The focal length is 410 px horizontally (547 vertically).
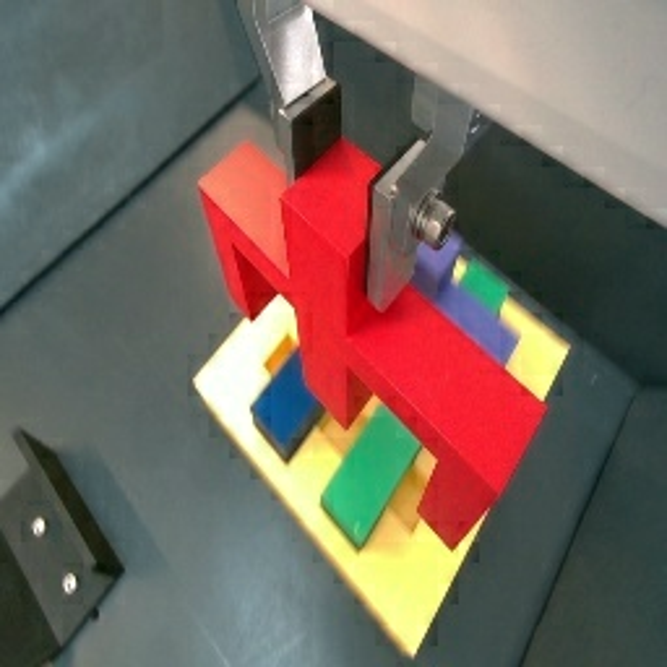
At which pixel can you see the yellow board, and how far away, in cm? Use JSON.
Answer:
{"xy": [423, 566], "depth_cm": 28.6}

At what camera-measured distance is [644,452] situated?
342 millimetres

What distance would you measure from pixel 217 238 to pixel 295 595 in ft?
0.772

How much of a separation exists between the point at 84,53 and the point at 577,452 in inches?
23.76

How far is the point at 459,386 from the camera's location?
0.142 metres

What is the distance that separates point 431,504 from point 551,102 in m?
0.137

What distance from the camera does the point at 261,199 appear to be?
185mm

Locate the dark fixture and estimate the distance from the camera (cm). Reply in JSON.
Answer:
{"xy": [53, 535], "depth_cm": 34.4}

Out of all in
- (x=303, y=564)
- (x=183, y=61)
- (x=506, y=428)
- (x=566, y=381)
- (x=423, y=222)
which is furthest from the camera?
(x=183, y=61)

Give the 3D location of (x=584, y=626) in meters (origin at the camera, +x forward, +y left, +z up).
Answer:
(0.292, -0.188, -0.160)

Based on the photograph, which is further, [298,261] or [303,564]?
[303,564]

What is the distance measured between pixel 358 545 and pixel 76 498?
0.816ft

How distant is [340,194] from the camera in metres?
0.136

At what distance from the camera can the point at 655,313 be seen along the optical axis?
0.336m

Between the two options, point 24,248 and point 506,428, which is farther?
point 24,248

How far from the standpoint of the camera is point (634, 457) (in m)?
0.344

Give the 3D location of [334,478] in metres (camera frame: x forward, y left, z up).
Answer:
(0.284, -0.006, -0.076)

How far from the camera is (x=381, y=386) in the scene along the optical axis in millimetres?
150

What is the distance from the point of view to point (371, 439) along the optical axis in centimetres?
29.4
